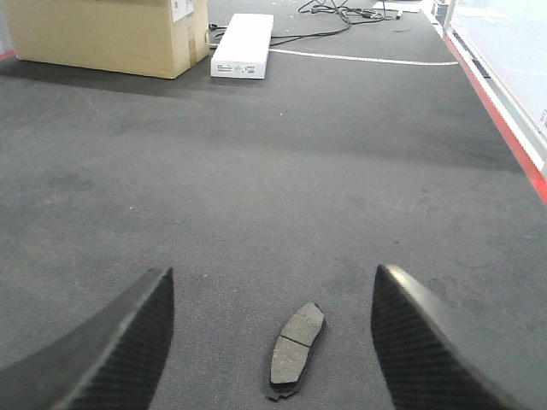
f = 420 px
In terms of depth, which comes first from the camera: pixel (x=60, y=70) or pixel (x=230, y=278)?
pixel (x=230, y=278)
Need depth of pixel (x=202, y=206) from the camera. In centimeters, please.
61.5 centimetres
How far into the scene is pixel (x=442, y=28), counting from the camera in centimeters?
165.5 centimetres
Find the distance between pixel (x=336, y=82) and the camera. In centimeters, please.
109.7 centimetres
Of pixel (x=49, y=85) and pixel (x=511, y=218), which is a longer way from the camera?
pixel (x=49, y=85)
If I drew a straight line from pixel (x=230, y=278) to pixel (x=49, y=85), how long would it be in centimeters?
77.5 centimetres
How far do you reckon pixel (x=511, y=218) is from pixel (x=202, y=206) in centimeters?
44.8 centimetres
